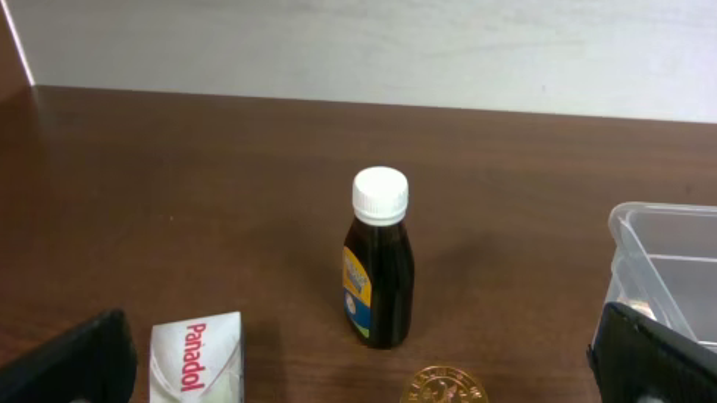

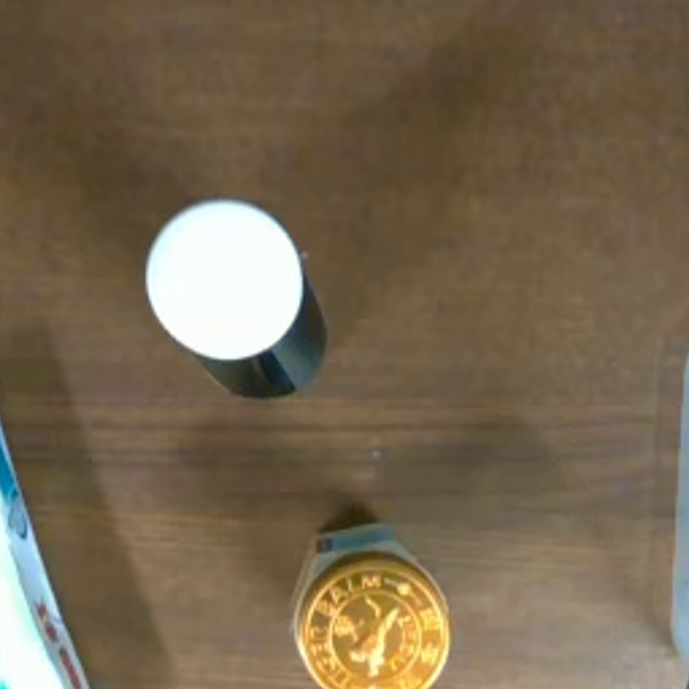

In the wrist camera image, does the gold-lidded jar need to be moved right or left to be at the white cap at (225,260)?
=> left
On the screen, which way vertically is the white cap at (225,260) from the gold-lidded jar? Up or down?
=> up
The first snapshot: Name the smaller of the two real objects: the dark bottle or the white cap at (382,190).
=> white cap
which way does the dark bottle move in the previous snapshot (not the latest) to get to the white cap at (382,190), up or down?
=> up
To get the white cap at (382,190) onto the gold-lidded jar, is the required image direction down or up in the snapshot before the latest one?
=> down
